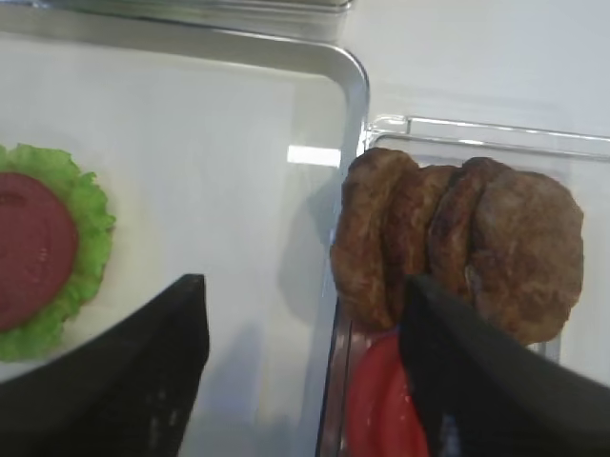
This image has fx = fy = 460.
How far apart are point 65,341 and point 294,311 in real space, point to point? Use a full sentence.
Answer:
From point 65,341 to point 294,311 it is 130 mm.
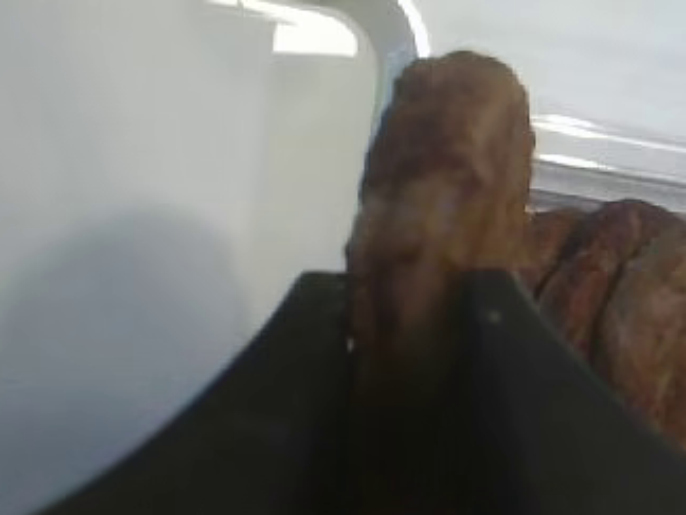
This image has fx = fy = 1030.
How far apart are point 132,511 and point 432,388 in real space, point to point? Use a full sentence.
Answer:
From point 132,511 to point 432,388 it is 52 mm.
